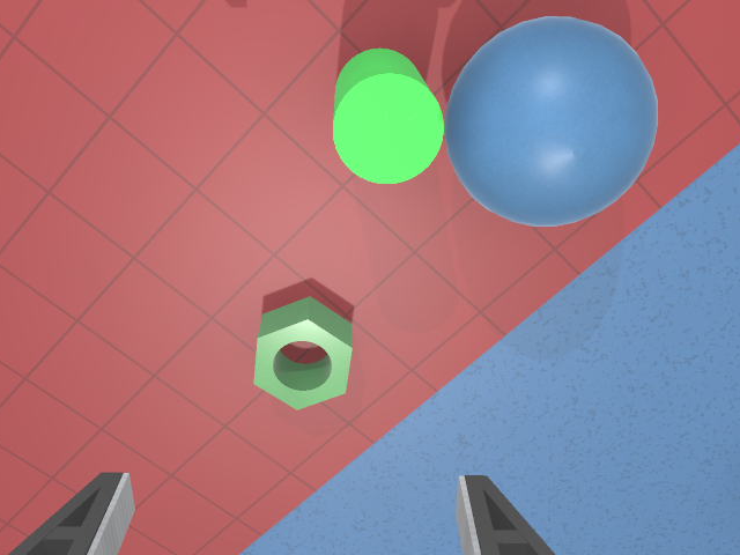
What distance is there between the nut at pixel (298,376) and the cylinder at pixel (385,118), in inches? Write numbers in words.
five inches

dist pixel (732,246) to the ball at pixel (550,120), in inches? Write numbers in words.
five inches

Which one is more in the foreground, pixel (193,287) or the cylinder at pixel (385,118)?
the cylinder at pixel (385,118)

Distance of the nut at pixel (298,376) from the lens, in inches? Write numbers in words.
eleven inches

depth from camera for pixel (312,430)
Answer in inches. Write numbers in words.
twelve inches

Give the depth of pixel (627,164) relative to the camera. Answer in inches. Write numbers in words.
eight inches

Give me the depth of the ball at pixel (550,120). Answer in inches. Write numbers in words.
eight inches

